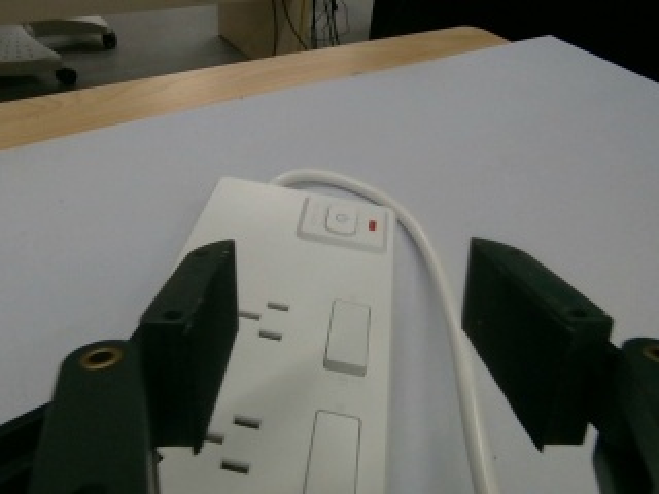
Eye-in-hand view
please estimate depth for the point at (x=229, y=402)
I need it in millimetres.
133 millimetres.
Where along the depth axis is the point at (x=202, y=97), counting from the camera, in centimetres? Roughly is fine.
35 centimetres or so.
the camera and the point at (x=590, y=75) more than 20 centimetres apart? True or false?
true
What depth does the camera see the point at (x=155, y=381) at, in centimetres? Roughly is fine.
7 centimetres, roughly.
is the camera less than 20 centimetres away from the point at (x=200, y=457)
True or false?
true
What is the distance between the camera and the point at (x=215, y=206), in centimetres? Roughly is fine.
That's 19 centimetres.
